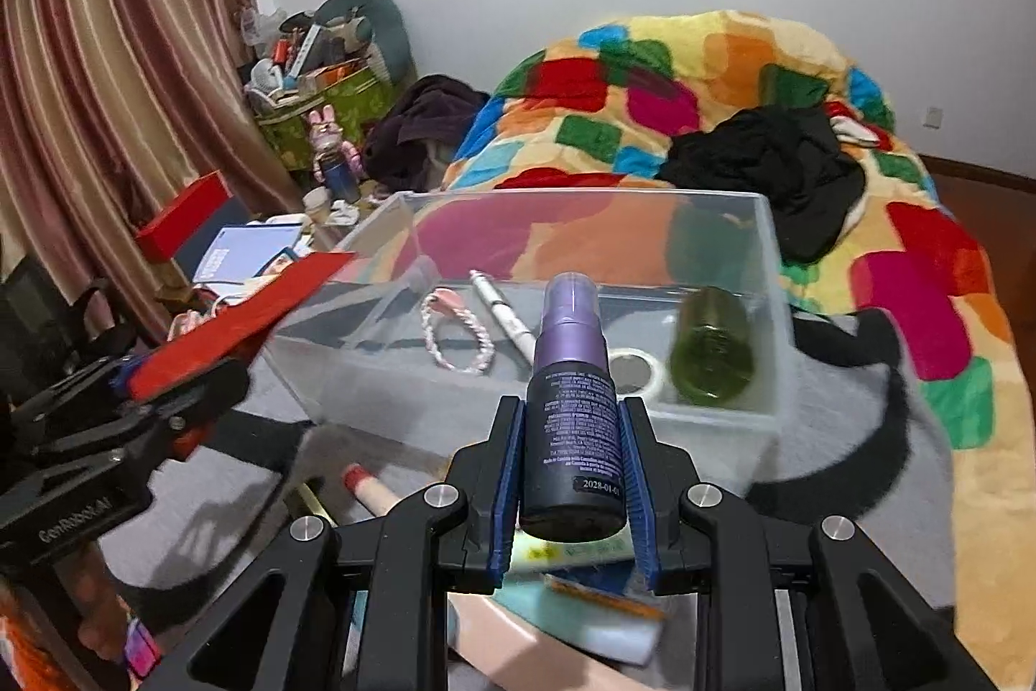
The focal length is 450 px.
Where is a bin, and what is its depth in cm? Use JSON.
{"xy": [777, 286], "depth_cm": 17.6}
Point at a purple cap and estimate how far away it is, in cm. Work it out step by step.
Pixel: (571, 333)
Edges: (541, 321), (601, 322)
Apparent size = √((601 - 541)² + (322 - 321)²) = 60 px
True size ≈ 1.8 cm
Distance = focal length · true size / apparent size = 450 · 1.8 / 60 = 13.5 cm
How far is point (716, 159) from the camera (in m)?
0.57
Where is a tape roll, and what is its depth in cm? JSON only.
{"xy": [633, 372], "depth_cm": 21.5}
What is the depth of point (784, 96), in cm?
67.6
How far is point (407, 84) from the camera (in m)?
1.65
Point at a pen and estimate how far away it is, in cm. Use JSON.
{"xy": [503, 311], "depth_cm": 28.4}
